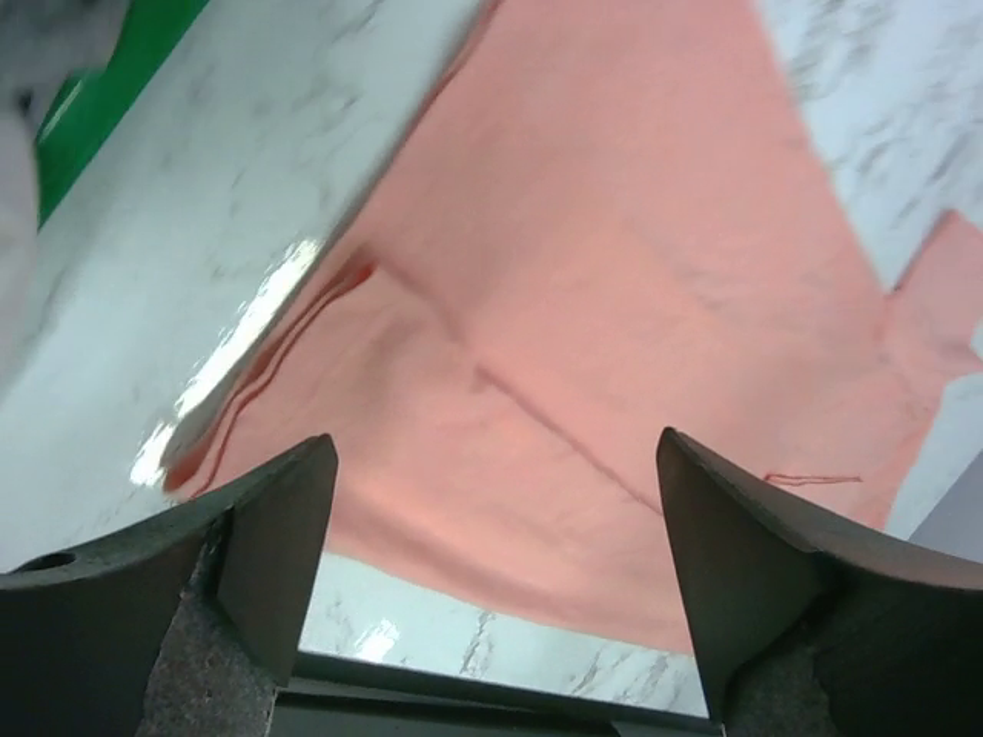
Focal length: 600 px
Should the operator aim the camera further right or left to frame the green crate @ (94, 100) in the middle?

left

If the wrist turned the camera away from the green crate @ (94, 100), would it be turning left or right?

right

